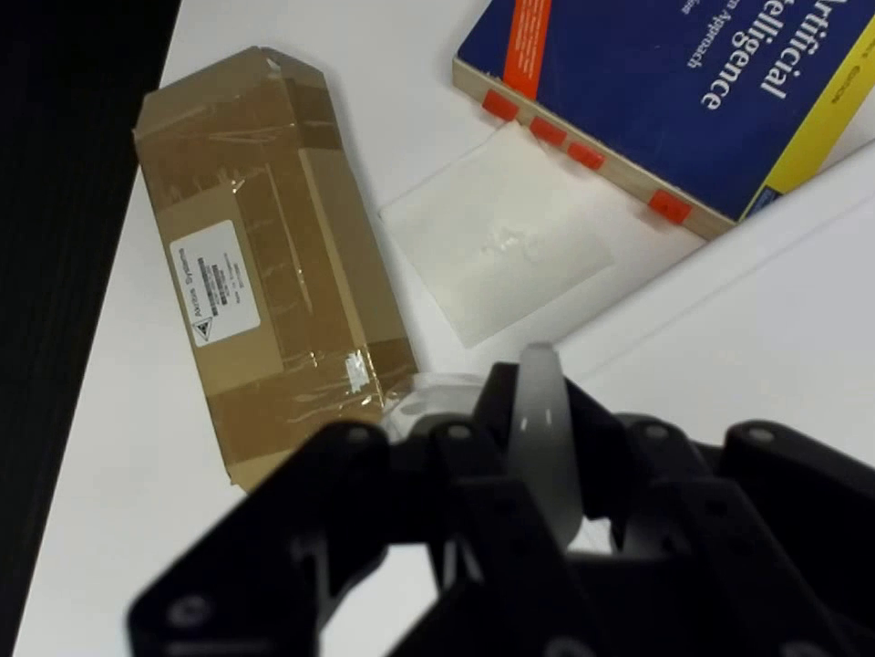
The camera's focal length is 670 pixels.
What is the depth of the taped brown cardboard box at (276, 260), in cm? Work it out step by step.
Physical size: about 13.9 cm
Endpoints: (177, 291), (371, 231)
Size in pixels = sqrt((371 - 177)^2 + (291 - 231)^2) = 203 px
Depth = focal length * physical size / size in pixels = 670 * 13.9 / 203 = 45.9 cm
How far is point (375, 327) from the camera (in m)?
0.439
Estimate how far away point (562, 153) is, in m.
0.486
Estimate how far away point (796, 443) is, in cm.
12.2
